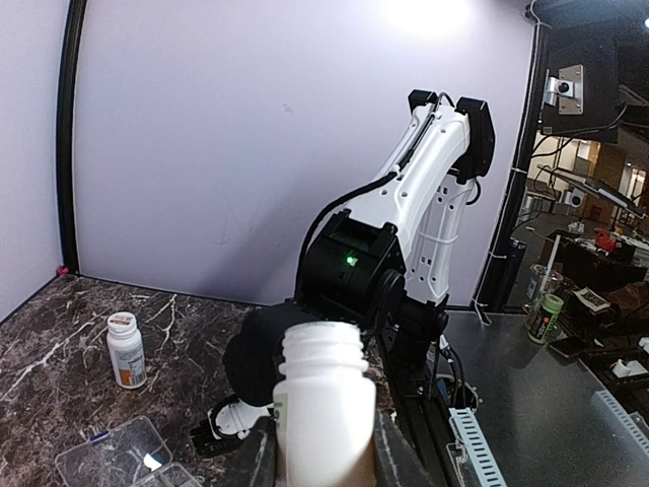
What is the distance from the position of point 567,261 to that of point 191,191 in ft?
11.820

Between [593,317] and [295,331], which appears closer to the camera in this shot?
[295,331]

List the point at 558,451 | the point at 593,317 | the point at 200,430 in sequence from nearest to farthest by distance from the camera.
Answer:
the point at 200,430 < the point at 558,451 < the point at 593,317

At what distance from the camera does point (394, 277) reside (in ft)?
0.896

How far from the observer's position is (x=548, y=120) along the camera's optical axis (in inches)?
25.76

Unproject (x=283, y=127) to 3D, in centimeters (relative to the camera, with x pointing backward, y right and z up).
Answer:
(-64.9, -6.4, 22.8)

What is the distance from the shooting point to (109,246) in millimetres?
727

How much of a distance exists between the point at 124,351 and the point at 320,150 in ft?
1.629

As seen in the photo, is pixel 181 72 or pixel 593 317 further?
pixel 593 317

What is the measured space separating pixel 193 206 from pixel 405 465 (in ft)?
2.314

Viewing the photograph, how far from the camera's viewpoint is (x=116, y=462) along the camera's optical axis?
0.306 m

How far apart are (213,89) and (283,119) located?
15.4 centimetres

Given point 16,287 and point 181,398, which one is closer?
point 181,398

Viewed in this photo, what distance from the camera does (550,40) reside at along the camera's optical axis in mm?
561

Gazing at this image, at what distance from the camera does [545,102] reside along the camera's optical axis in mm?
620

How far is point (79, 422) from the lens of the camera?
33.8 centimetres

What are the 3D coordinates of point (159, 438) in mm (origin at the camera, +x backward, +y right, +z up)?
(-356, -194, -239)

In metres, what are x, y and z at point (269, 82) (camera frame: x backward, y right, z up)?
(-0.618, -0.090, 0.312)

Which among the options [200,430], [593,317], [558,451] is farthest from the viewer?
[593,317]

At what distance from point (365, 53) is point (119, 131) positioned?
0.534 m

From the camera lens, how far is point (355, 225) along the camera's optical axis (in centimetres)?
29.5

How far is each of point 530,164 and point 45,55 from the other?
107.7 cm

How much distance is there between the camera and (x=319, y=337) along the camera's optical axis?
91mm
